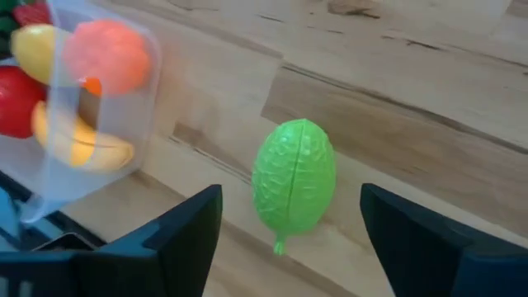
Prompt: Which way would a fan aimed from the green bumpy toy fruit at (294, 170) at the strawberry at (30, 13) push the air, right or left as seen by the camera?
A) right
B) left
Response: B

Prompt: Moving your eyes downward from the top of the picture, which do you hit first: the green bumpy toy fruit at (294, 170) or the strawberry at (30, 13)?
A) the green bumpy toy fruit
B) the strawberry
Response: B

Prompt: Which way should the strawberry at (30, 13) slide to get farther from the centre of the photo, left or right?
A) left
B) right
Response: A

